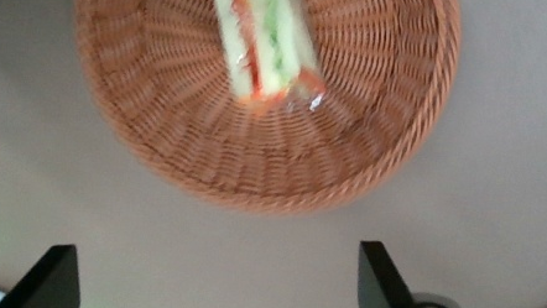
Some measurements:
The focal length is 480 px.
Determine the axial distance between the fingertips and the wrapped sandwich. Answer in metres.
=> 0.163 m
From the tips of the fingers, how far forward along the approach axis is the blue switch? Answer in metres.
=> Blue switch not found
